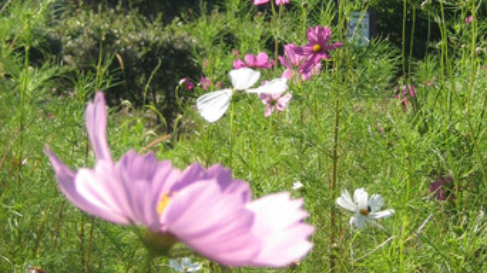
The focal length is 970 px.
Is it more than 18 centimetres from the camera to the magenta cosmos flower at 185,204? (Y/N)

Y.

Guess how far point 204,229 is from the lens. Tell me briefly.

Looks like 25.7 centimetres.

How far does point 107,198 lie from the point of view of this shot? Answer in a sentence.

I'd estimate 27.1 centimetres.

